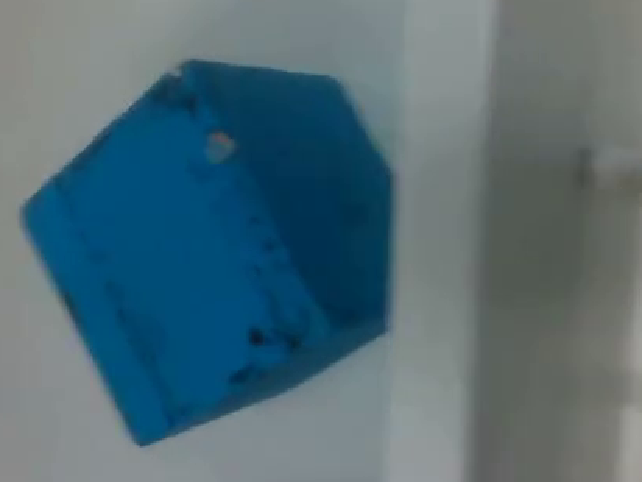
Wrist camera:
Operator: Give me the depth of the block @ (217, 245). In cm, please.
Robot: Looks like 15.9 centimeters.
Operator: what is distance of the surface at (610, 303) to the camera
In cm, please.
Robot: The camera is 16.8 centimeters from the surface at (610, 303).
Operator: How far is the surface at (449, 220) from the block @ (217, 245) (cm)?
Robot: ~4.7 centimeters
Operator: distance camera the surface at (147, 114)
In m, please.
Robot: Close to 0.164 meters.
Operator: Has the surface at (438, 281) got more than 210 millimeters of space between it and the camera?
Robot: no
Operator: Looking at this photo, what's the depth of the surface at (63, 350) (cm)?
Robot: Roughly 27.2 centimeters from the viewpoint.
